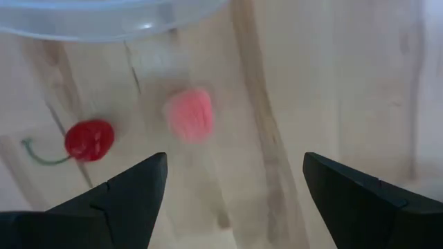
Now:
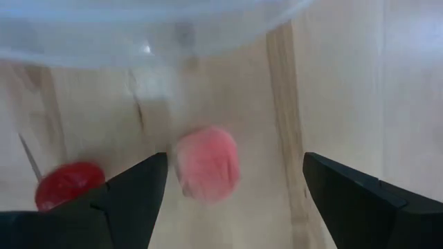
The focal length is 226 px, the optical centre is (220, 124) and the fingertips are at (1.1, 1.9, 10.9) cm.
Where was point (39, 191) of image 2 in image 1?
[66, 140]
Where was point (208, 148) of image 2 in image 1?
[189, 103]
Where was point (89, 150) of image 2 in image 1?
[100, 112]
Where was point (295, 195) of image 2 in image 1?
[265, 141]
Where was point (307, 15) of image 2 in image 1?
out of view
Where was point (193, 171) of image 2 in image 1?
[177, 120]
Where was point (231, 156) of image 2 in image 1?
[205, 108]
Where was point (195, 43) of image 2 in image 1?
[175, 18]
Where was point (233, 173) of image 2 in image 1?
[207, 120]
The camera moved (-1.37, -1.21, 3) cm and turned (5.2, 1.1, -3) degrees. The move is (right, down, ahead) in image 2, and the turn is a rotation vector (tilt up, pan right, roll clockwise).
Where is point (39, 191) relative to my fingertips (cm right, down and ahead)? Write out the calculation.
In image 1: (66, 140)
Lens distortion: small
With the camera's turn undone = (66, 140) rotated by (-5.2, -1.1, 3) degrees = (57, 153)
Parallax in y = 153 − 191 = -38 px
Pixels from centre = 153 − 124 = 29 px
Depth = (focal length × move down − pixels from centre × move ahead) / parallax = (226 × (-1.21) − 29 × 3) / (-38) = (-273.46 − 87) / (-38) = -360.46 / (-38) = 9.5 cm
Right of the camera = (x − centre x) × depth / focal length = (39 − 220) × 9.5 / 226 = -7.6 cm
Down from the camera = (y − centre y) × depth / focal length = (191 − 124) × 9.5 / 226 = 2.8 cm
Offset = (right, down, depth) − fingertips = (-7.6, 2.8, 9.5) − (1.1, 1.9, 10.9) = (-8.7, 0.9, -1.4) cm
Is that point where the fingertips would close? no
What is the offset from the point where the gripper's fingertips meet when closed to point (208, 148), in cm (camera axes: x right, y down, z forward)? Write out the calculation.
In image 1: (189, 103)
Lens distortion: small
With the camera's turn undone = (189, 103) rotated by (-5.2, -1.1, 3) degrees = (185, 122)
Parallax in y = 122 − 148 = -26 px
Pixels from centre = 122 − 124 = -2 px
Depth = (focal length × move down − pixels from centre × move ahead) / parallax = (226 × (-1.21) − (-2) × 3) / (-26) = (-273.46 − (-6)) / (-26) = -267.46 / (-26) = 10.3 cm
Right of the camera = (x − centre x) × depth / focal length = (208 − 220) × 10.3 / 226 = -0.5 cm
Down from the camera = (y − centre y) × depth / focal length = (148 − 124) × 10.3 / 226 = 1.1 cm
Offset = (right, down, depth) − fingertips = (-0.5, 1.1, 10.3) − (1.1, 1.9, 10.9) = (-1.6, -0.8, -0.6) cm
Is that point where the fingertips would close? yes
